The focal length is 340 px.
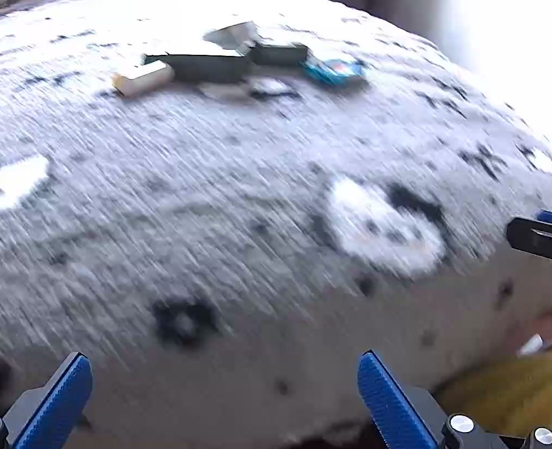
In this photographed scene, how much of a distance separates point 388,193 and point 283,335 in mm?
116

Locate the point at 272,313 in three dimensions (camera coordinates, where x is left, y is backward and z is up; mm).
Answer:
(1, -151, -41)

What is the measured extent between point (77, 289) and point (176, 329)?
5.0 centimetres

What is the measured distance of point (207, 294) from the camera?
0.146m

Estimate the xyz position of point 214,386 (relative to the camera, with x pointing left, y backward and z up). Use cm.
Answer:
(2.7, -14.1, -7.5)

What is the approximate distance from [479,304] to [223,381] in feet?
0.622

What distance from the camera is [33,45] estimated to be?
1.288ft

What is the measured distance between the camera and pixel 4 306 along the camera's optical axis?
0.115 metres

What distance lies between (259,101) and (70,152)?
16.2 centimetres

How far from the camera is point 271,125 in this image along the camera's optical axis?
252 mm

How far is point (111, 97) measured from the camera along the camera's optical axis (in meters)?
0.253

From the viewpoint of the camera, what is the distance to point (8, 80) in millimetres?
291

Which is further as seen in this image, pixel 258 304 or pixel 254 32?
pixel 254 32

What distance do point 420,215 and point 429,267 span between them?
0.037 meters

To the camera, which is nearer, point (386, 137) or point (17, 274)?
point (17, 274)

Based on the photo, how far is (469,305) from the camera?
20.4cm

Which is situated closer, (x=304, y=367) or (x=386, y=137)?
(x=304, y=367)

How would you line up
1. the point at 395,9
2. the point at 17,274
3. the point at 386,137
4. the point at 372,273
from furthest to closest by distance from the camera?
the point at 395,9
the point at 386,137
the point at 372,273
the point at 17,274

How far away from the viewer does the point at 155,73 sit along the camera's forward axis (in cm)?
27.1

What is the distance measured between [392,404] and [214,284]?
94 millimetres

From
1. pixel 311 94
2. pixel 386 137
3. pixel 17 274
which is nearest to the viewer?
pixel 17 274

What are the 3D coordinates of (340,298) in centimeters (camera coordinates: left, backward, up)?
(-3.3, -16.4, -3.6)

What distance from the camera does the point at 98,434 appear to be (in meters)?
0.124
